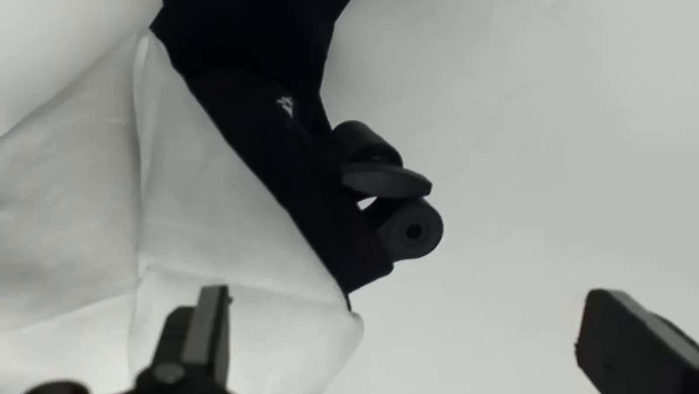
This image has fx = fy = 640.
The depth of the surface at x=430, y=342 is 58 cm.
The distance from the camera to the surface at x=513, y=221 is 55 cm.
The camera sees the surface at x=655, y=352 at a depth of 14 cm.
The estimated depth of the surface at x=113, y=140 from the camera is 28 cm.
